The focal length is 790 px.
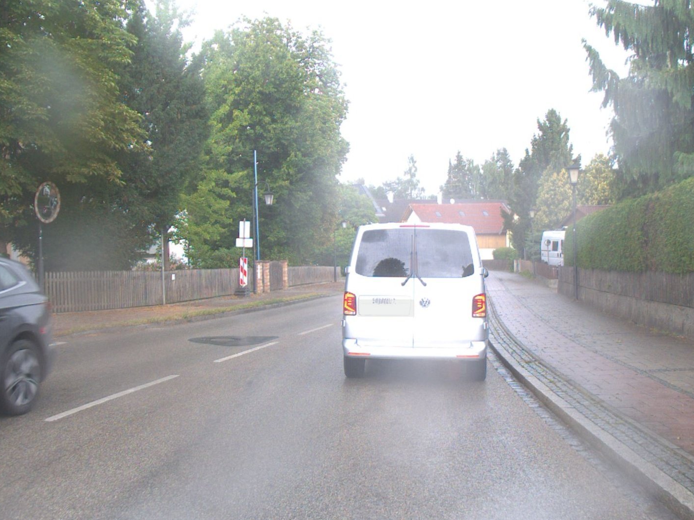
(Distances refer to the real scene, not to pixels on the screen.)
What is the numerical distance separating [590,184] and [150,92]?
37194 mm

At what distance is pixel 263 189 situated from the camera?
3945cm

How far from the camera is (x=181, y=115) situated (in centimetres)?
2177

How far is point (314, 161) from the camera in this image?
4025cm

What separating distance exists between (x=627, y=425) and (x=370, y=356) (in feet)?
11.5

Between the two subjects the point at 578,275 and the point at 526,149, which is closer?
the point at 578,275

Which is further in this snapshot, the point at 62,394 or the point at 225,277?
the point at 225,277

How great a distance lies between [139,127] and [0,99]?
4.43m

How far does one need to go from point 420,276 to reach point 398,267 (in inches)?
10.9

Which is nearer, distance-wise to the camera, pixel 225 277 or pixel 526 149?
pixel 225 277

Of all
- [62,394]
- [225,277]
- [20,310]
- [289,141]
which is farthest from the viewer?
[289,141]

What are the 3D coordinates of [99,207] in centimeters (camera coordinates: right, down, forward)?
(-658, -133, 2107)

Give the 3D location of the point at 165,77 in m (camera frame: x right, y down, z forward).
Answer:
(-4.84, -4.66, 21.24)

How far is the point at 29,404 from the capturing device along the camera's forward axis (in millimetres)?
8094

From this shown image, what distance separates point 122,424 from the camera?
755cm

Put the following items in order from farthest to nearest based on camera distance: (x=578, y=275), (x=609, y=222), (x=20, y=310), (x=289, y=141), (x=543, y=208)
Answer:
(x=543, y=208) → (x=289, y=141) → (x=578, y=275) → (x=609, y=222) → (x=20, y=310)

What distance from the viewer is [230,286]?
3092cm

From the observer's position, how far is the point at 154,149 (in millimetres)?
22146

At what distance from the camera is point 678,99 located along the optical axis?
1536 centimetres

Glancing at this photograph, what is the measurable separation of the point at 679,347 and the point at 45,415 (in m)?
9.08

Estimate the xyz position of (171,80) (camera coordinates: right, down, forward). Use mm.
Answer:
(-4800, -4672, 21668)

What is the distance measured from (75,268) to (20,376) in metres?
14.5

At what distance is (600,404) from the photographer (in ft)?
25.9
